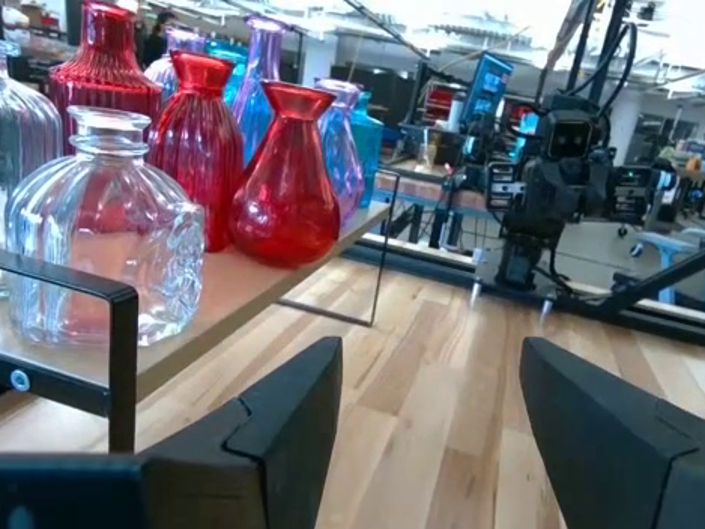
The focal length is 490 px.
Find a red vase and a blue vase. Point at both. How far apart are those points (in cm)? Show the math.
Red vase: at (286, 212), depth: about 27.7 cm
Blue vase: at (366, 126), depth: about 46.1 cm
Difference in the image plane: about 11.0 cm
Depth difference = 46.1 - 27.7 = 18.4 cm
Distance = sqrt(difference in the image plane^2 + depth difference^2) = sqrt(11.0^2 + 18.4^2) = 21.4 cm
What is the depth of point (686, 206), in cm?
465.8
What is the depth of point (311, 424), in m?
0.08
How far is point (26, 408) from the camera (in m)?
0.34
